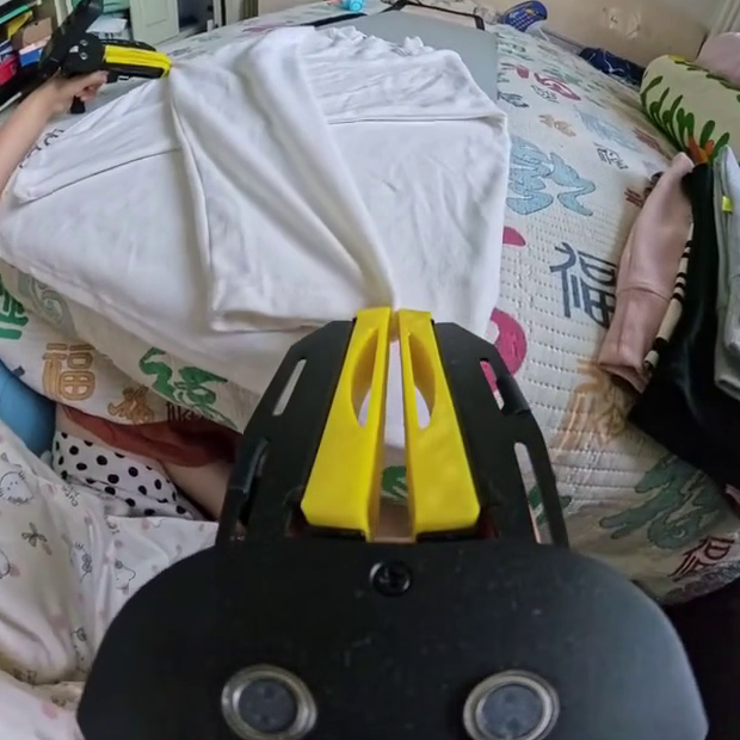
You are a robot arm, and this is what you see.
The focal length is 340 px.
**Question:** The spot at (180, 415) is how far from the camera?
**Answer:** 542 mm

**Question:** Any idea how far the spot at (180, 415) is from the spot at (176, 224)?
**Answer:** 393 mm

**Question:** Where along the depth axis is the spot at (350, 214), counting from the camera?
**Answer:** 254 mm

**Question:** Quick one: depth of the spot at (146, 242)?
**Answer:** 241 mm

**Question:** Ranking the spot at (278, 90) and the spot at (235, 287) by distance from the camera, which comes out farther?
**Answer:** The spot at (278, 90)

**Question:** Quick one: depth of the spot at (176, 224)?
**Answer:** 248 mm

